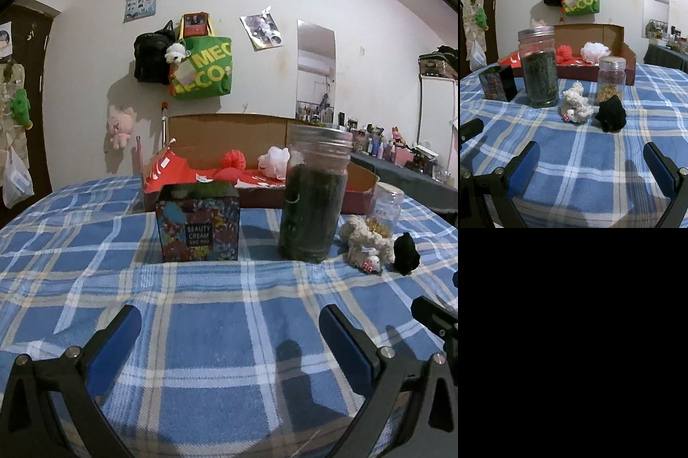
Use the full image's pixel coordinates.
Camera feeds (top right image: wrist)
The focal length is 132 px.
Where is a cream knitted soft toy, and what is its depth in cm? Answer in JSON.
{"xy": [576, 106], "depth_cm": 17.1}
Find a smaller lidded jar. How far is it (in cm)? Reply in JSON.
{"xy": [611, 78], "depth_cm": 18.5}
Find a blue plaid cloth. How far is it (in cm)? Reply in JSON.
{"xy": [666, 119], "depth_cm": 18.1}
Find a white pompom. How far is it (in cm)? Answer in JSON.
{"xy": [595, 49], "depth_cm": 40.6}
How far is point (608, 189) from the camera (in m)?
0.100
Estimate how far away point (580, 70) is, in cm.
27.4
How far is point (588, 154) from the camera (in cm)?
13.7
